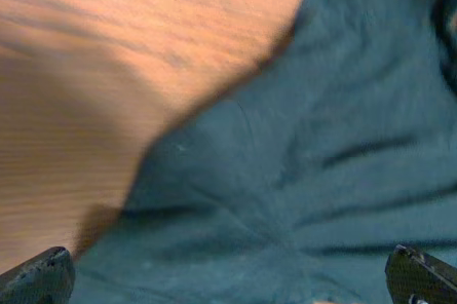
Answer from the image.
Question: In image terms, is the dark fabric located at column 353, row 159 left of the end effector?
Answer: no

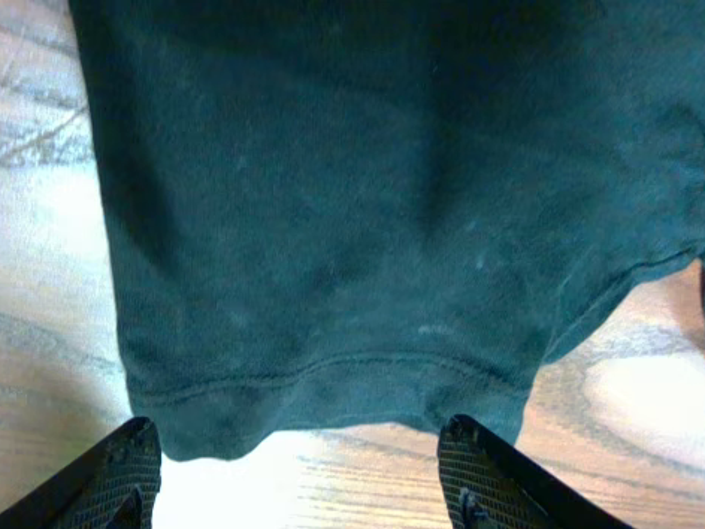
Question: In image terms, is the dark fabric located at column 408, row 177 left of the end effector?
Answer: no

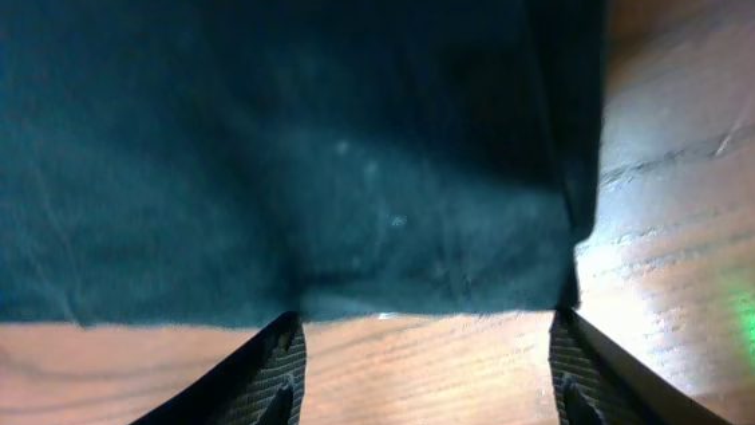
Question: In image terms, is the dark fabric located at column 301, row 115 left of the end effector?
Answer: yes

